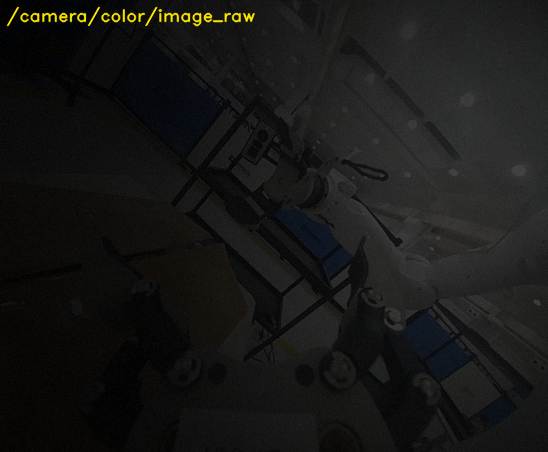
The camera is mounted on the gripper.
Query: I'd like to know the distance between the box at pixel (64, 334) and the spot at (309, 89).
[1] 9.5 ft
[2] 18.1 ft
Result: 2
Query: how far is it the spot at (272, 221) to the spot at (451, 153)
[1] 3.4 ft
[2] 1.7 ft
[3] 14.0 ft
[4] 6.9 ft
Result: 3
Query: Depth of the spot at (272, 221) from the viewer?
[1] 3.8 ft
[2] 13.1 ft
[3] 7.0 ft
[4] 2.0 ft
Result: 1
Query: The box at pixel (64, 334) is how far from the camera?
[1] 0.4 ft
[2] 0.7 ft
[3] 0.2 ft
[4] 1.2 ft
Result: 1
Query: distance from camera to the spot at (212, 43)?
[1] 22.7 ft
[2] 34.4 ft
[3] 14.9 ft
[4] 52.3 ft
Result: 3
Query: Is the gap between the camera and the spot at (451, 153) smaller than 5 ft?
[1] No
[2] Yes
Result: 1
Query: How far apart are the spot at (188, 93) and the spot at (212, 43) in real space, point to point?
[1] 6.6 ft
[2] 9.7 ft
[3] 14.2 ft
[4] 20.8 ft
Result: 2
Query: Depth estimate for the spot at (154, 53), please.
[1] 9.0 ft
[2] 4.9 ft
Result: 1
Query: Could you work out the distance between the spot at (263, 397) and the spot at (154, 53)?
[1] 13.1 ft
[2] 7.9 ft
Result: 1
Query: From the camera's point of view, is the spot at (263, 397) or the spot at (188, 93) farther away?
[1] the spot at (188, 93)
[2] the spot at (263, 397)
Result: 1
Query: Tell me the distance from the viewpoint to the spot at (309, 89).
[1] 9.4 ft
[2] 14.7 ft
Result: 2
